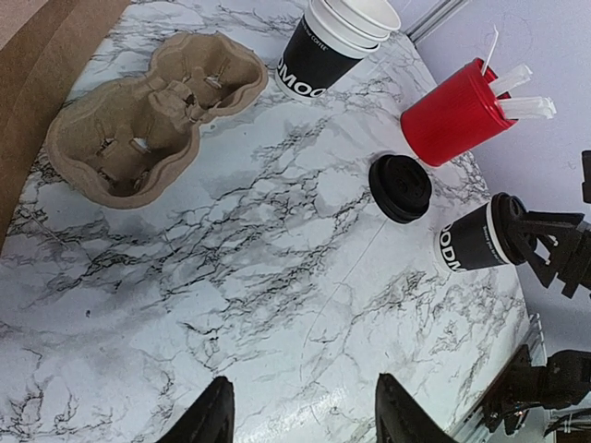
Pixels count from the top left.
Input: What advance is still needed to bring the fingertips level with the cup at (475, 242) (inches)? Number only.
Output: 9.1
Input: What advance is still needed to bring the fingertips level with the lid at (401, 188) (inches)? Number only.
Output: 10.8
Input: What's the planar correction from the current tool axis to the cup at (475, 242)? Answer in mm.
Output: right 204, down 66
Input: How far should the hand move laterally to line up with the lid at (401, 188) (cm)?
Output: right 11.5
